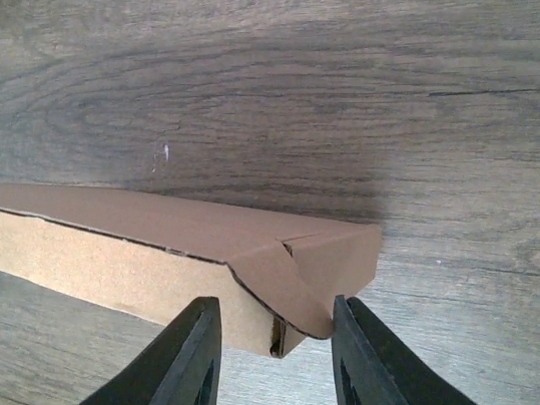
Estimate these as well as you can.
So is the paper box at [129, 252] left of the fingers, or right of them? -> left
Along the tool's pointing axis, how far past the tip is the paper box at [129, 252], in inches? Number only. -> 1.2
